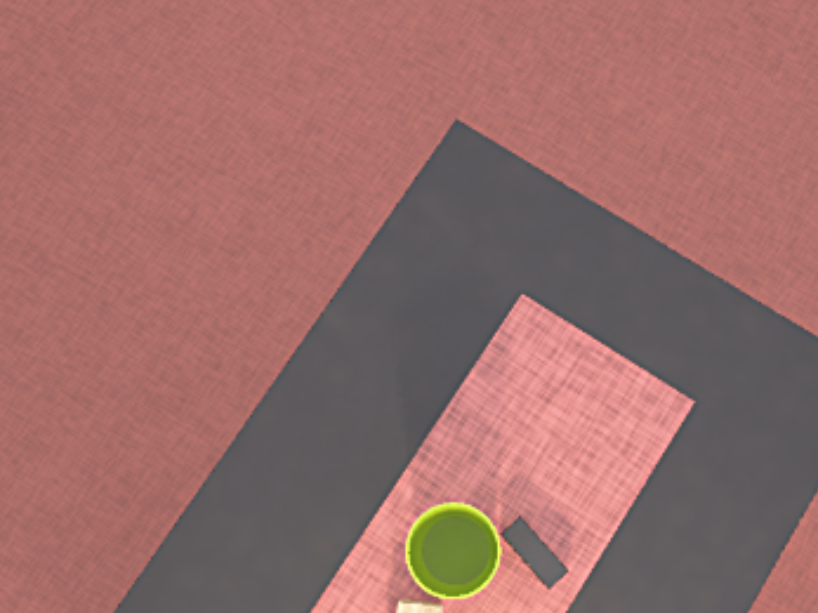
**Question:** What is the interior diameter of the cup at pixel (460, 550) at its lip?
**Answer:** 8.3 cm

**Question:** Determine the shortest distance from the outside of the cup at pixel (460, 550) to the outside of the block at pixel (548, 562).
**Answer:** 0.9 cm

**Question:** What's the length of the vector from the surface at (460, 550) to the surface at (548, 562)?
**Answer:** 9.5 cm

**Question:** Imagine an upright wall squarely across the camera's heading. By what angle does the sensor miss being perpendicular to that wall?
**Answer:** 15 degrees

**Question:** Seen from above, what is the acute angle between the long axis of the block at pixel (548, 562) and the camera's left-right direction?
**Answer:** 49 degrees

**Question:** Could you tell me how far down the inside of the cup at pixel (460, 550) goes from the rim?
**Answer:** 11.7 cm

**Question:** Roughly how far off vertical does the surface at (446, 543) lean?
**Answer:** 90 degrees

